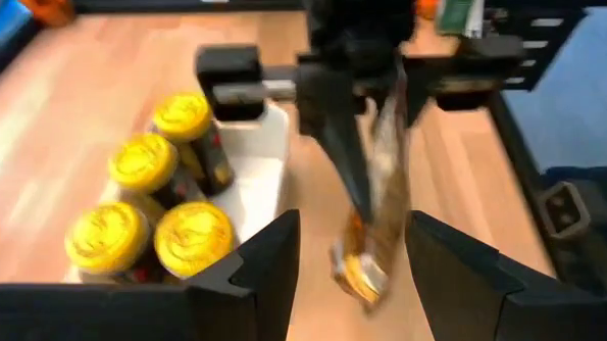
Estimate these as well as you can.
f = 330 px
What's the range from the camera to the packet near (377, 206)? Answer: 16.1 centimeters
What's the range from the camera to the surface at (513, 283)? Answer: 5.9 centimeters
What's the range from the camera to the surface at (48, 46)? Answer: 56.1 centimeters
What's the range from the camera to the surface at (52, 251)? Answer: 34.3 centimeters
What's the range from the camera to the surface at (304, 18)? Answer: 57.6 centimeters
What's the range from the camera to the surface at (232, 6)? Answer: 59.3 centimeters
